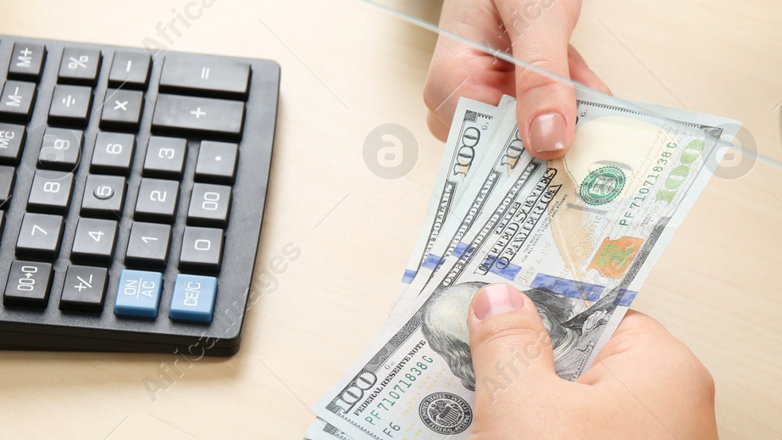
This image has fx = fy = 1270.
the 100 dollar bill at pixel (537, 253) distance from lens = 38.9 cm
